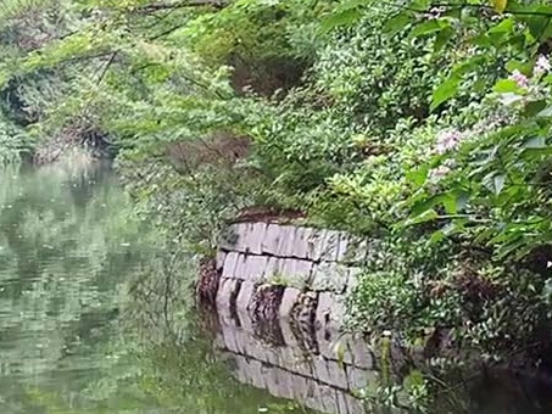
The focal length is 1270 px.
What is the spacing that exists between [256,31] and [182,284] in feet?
9.83

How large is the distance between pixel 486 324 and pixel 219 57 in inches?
200

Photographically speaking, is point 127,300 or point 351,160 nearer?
point 351,160

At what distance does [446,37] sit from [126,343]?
7.34m

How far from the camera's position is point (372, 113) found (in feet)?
27.9

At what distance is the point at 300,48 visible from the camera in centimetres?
973

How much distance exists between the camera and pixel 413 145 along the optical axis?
671 cm

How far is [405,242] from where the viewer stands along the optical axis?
668cm

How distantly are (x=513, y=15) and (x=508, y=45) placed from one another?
0.54ft

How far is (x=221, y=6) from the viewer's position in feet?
36.1

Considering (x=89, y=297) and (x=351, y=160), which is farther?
(x=89, y=297)

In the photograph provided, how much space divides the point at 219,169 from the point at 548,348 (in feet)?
15.0

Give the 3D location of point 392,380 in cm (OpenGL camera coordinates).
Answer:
(68, -101, -737)

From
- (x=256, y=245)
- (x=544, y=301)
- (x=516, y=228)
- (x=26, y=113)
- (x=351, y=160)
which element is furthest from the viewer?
(x=26, y=113)

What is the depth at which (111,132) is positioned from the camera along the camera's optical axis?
37.0ft

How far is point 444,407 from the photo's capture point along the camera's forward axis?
6.78 m

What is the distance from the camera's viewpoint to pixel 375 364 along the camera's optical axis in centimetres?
803

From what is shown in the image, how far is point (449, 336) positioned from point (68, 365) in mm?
2550

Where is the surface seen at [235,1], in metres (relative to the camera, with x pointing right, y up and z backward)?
(-0.31, 1.62, -10.02)

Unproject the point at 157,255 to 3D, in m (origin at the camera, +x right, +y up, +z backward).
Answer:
(-1.34, -0.55, -14.78)

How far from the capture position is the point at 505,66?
122 inches

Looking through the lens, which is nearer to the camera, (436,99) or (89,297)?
(436,99)

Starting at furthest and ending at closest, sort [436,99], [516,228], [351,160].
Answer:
1. [351,160]
2. [516,228]
3. [436,99]
